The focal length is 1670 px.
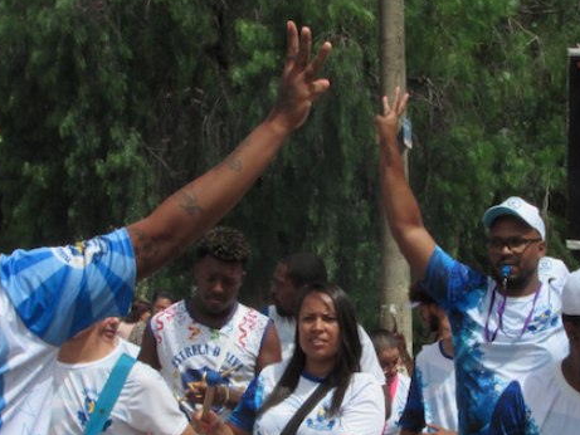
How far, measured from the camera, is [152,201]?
74.0 ft

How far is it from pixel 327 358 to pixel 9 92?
1698 centimetres

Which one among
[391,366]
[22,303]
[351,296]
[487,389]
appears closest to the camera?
[22,303]

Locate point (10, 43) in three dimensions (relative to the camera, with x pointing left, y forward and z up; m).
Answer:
(3.91, 23.65, 2.44)

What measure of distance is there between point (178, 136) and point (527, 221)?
1653cm

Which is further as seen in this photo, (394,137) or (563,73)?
(563,73)

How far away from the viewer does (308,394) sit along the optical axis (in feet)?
25.0

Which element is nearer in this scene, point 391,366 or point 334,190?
point 391,366

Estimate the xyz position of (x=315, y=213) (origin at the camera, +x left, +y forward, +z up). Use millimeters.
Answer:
(-326, 21712, 57)

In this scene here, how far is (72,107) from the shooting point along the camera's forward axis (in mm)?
22956

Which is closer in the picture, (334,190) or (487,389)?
(487,389)

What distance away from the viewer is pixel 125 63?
75.2 feet

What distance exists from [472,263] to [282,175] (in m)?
3.32

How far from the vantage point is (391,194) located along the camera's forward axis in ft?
23.0

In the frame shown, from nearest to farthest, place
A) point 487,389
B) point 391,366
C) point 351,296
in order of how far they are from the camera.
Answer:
point 487,389 → point 391,366 → point 351,296

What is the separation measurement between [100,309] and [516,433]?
142cm

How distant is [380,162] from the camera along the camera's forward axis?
7.10 meters

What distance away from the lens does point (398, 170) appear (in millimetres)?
6975

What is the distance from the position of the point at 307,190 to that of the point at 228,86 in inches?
74.8

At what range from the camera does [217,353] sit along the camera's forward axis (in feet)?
28.5

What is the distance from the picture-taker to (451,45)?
22.1 meters

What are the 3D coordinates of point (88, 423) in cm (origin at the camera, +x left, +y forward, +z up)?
(82, 684, -84)

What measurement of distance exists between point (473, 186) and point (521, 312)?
15536 millimetres
